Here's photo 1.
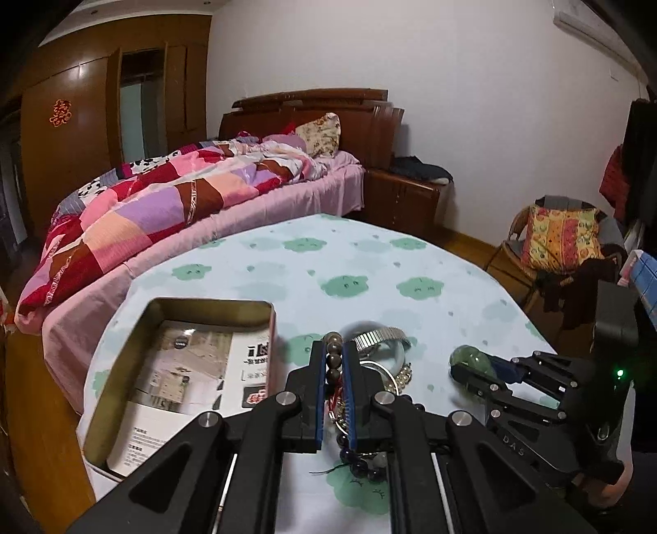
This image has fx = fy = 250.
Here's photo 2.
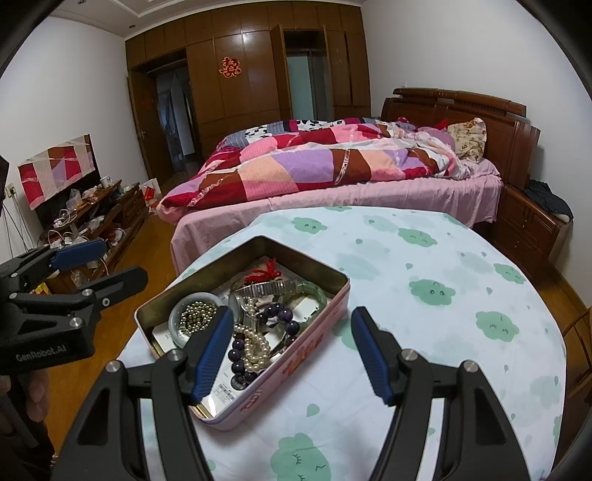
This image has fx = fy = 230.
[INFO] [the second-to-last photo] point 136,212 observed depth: 66.1 centimetres.
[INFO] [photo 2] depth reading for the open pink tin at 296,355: 18.6 centimetres.
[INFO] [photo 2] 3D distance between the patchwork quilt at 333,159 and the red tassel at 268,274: 79.5 centimetres.
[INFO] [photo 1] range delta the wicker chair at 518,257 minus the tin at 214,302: 61.6 centimetres.
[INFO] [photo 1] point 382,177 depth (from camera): 153.2 centimetres.
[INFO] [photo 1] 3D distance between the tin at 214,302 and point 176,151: 222.6 centimetres.
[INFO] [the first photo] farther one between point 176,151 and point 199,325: Point 176,151.
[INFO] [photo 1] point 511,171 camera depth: 131.8 centimetres.
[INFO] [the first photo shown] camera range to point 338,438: 17.7 centimetres.
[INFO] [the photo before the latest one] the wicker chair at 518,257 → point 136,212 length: 149.7 centimetres.
